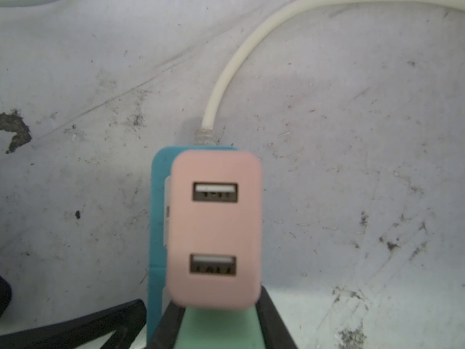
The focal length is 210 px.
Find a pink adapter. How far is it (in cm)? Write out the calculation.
Position in the image: (216, 182)
Opposite edges: (168, 228), (261, 230)
Size in pixels = sqrt((261 - 168)^2 + (230 - 228)^2) = 93 px
Physical size: about 2.5 cm
Distance from the camera = focal length * physical size / size in pixels = 210 * 2.5 / 93 = 5.6 cm
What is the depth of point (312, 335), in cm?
12.4
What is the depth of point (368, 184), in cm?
12.7
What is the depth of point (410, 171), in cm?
12.7
